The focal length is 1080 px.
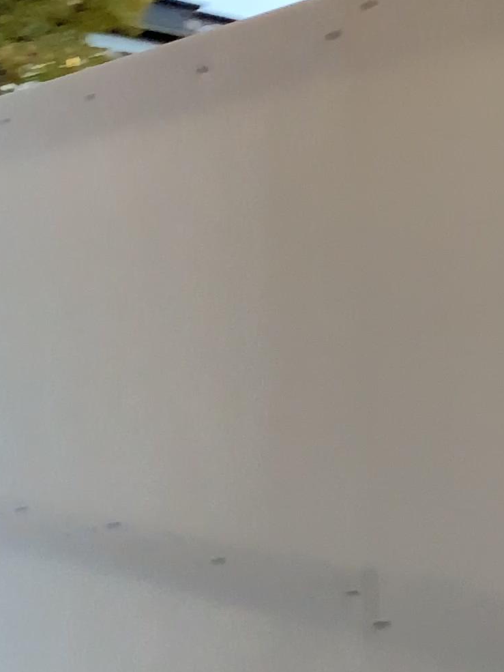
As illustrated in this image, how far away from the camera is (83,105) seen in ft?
8.07

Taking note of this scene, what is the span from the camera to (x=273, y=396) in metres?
2.03

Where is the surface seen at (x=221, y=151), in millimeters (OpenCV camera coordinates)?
(-59, -355, 2111)

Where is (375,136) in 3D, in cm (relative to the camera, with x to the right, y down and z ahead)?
(20, -33, 182)

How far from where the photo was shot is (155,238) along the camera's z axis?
2.28 meters

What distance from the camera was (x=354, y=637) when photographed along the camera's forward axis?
190 centimetres

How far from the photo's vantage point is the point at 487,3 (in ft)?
5.40

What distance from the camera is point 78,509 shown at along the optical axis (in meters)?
2.54

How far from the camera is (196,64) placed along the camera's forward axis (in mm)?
2156

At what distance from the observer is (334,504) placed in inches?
75.7

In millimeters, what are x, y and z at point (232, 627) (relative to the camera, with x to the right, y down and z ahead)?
(-40, 583, 2146)

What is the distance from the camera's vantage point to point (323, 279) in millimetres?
1916

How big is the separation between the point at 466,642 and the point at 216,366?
2.41 ft
